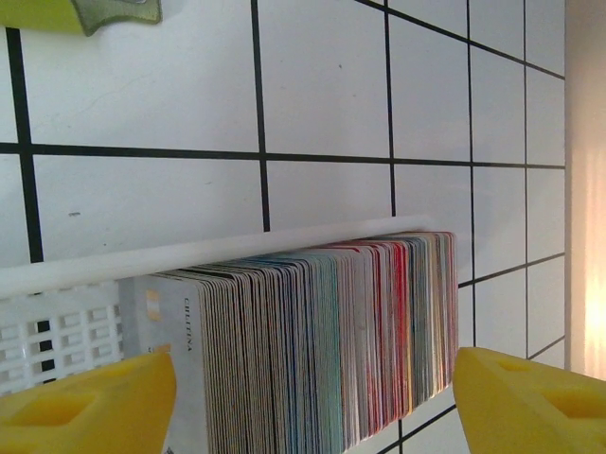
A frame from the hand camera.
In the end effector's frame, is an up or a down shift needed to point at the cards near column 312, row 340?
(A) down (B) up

(A) down

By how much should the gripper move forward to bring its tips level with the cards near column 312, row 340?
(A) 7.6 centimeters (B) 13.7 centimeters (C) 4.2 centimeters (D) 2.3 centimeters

(C) 4.2 centimeters

